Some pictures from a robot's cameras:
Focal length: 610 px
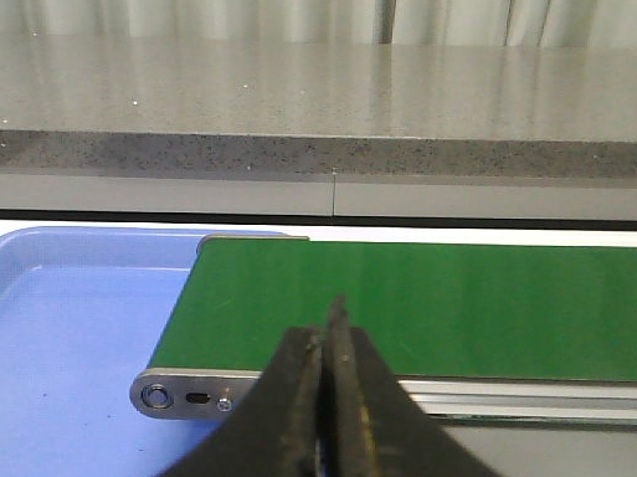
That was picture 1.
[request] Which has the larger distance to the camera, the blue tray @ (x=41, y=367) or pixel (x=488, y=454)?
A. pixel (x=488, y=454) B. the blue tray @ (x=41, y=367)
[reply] B.
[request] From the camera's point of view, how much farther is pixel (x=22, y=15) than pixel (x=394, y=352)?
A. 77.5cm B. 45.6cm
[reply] A.
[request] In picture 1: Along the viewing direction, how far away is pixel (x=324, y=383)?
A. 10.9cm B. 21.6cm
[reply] A.
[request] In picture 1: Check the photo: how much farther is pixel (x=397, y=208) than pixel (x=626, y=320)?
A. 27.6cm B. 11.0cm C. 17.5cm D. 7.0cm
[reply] A.
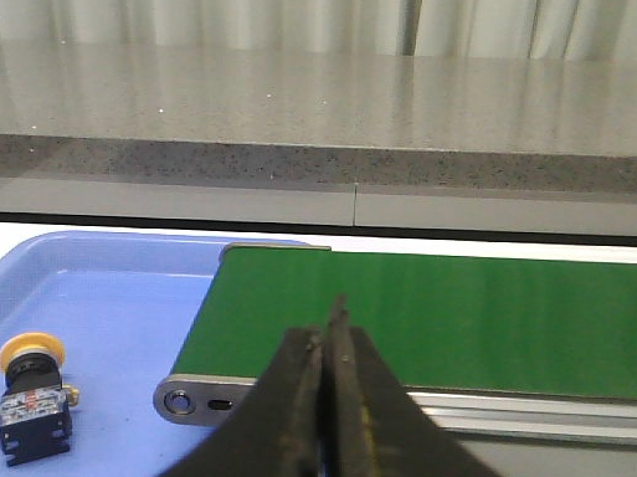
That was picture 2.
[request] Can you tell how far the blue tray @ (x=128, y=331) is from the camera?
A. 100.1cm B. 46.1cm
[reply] B.
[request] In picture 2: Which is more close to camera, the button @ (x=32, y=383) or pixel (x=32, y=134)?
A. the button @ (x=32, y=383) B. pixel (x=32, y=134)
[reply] A.
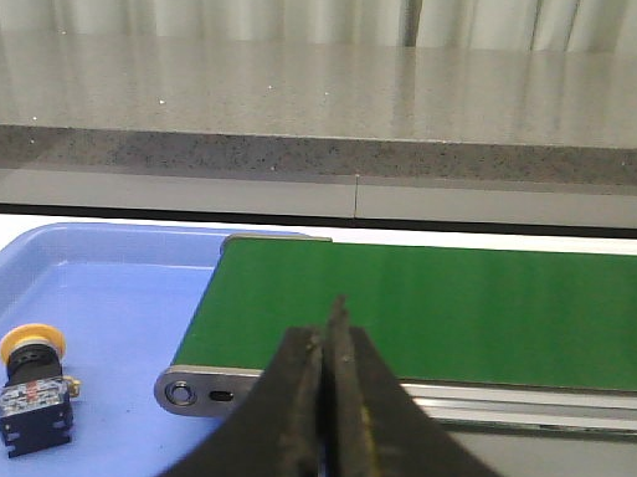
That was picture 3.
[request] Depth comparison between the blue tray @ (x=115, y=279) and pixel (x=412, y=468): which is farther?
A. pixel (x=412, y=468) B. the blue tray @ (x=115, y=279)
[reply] B.
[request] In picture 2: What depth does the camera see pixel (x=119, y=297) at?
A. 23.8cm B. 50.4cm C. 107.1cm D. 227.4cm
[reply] B.
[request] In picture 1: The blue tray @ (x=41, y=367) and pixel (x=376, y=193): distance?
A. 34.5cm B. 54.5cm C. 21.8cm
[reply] A.
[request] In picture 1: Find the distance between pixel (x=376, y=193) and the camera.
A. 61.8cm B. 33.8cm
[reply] A.
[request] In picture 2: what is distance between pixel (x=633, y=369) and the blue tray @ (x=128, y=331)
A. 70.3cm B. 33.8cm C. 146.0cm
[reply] B.
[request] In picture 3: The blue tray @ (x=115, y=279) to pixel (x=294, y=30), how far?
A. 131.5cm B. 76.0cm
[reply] B.
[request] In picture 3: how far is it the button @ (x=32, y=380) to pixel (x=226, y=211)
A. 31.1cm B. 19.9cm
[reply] A.
